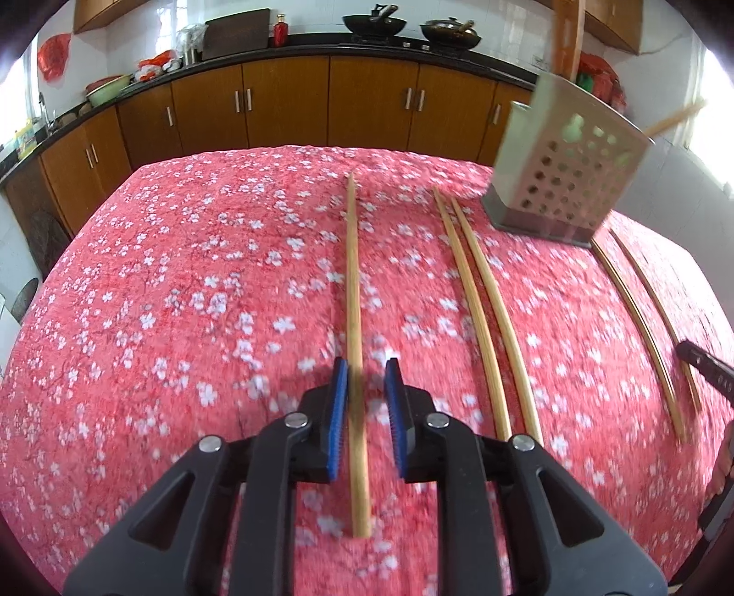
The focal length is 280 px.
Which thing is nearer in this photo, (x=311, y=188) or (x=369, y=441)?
(x=369, y=441)

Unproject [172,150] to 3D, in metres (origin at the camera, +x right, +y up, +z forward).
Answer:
(-1.003, 0.770, 1.050)

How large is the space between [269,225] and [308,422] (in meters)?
0.161

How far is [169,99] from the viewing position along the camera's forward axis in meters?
0.830

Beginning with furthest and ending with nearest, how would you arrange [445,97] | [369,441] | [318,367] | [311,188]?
[445,97]
[311,188]
[318,367]
[369,441]

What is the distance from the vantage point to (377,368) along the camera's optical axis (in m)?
0.134

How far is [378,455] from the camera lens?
10.7cm

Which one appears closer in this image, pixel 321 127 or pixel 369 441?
pixel 369 441

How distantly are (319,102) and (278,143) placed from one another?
11.02 inches

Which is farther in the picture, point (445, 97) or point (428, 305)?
point (445, 97)

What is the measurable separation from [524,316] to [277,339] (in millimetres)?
150

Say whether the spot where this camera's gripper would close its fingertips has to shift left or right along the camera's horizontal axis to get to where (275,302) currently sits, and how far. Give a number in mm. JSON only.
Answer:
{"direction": "left", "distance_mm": 51}

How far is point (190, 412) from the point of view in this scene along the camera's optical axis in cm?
10.8

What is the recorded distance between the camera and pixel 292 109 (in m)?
1.020

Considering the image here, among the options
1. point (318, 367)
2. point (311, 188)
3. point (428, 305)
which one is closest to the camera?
point (318, 367)

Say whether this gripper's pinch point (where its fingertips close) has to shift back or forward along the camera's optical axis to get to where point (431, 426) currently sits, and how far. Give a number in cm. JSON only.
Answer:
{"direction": "back", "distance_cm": 5.6}

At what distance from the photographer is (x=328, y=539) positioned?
0.268ft

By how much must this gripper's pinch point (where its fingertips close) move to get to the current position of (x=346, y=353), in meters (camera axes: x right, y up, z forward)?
(-0.009, 0.008, 0.007)

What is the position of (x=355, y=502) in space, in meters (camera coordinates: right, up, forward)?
(-0.004, -0.082, 0.093)

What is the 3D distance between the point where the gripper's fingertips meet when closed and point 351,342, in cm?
1.8

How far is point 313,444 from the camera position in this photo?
7.1cm

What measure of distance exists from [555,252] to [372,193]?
0.176 m

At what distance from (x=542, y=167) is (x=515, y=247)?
0.236ft

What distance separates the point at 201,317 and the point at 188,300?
0.058 ft

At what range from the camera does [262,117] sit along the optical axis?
1023 mm

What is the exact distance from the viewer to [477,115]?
41.74 inches

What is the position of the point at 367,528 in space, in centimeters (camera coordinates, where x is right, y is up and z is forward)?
(0.0, -9.2, 8.6)
